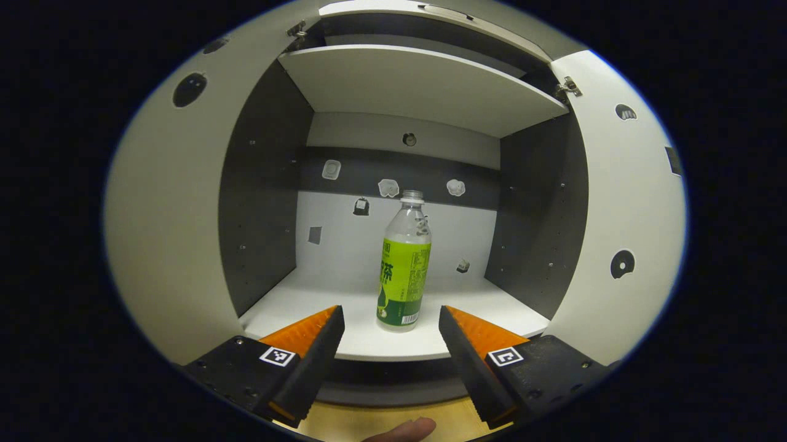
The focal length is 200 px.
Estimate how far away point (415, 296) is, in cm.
23.1
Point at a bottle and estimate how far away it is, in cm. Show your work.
Location: (408, 234)
Edge pixels: (382, 258), (428, 263)
Size in the image = √((428 - 382)² + (263 - 258)²) = 46 px
True size ≈ 5.5 cm
Distance = focal length · true size / size in the image = 200 · 5.5 / 46 = 23.9 cm
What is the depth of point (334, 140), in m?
0.381
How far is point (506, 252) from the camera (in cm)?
39.1
